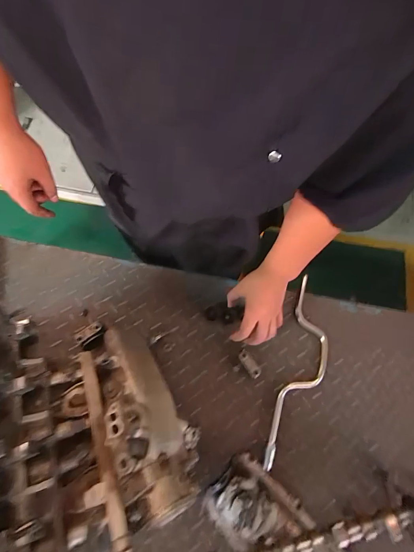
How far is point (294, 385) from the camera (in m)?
0.623
